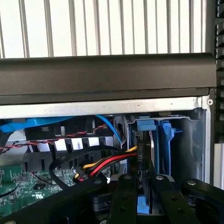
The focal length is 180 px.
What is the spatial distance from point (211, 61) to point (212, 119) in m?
0.051

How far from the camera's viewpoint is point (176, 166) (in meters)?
0.227

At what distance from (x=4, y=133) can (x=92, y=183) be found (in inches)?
5.21

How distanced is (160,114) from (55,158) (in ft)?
0.488

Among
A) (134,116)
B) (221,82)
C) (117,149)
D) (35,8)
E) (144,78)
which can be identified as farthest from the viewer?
(35,8)

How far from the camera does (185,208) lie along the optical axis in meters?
0.071

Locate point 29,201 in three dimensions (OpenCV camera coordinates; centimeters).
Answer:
(-14.2, 15.4, 32.3)

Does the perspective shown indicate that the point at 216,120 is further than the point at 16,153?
No

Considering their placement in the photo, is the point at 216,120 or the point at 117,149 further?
the point at 216,120

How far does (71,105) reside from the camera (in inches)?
6.00

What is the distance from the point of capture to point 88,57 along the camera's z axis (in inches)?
6.08

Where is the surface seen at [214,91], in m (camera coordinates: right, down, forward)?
(0.088, -0.017, 0.151)

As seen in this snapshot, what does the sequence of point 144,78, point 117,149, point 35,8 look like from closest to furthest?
point 144,78 < point 117,149 < point 35,8

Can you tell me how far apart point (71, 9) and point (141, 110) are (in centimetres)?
24.9

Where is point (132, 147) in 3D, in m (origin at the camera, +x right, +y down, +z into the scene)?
(0.020, 0.035, 0.181)

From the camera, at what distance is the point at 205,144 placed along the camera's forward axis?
16.0cm

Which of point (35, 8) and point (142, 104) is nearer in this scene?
point (142, 104)

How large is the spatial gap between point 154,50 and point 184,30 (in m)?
0.062

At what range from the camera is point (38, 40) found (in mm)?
316

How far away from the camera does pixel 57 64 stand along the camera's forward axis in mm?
151

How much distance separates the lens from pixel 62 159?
0.236 metres

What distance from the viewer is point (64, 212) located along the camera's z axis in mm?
83

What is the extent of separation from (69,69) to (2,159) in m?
0.260
